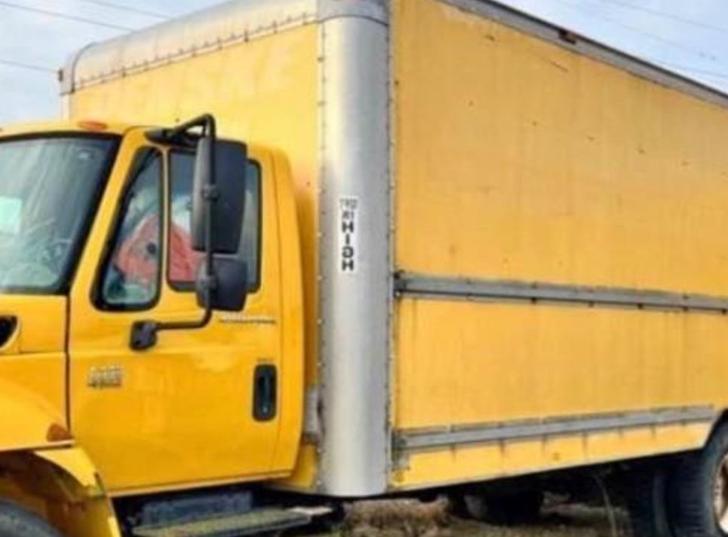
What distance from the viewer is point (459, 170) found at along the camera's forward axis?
18.7 feet

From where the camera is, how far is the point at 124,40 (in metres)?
6.34

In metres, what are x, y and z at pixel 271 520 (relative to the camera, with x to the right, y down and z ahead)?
(-0.44, 1.19, 4.88)

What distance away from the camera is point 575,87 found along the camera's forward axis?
6673mm

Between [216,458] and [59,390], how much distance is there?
0.89 m

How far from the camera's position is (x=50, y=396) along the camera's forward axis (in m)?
4.13

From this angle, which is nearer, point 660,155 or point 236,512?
point 236,512

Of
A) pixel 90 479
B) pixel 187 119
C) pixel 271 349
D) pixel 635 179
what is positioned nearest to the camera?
pixel 90 479

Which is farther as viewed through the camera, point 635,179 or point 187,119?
point 635,179

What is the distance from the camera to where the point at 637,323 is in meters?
7.09

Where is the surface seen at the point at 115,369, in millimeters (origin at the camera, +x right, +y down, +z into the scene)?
(-1047, 427, 4357)

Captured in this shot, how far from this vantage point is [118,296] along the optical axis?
4399 mm

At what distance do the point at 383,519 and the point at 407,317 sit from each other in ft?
14.3

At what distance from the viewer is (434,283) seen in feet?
17.9

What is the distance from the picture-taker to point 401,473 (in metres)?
5.22

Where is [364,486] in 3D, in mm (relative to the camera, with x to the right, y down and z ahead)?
(0, 1055, 5016)

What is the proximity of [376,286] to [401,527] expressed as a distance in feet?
14.3

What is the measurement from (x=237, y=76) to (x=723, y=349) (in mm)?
4566

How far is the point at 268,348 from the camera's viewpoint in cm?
492

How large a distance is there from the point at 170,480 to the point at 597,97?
3.86 m

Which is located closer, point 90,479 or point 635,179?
point 90,479

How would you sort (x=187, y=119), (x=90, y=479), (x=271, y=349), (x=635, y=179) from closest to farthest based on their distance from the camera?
(x=90, y=479)
(x=271, y=349)
(x=187, y=119)
(x=635, y=179)

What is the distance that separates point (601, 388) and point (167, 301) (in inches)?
129
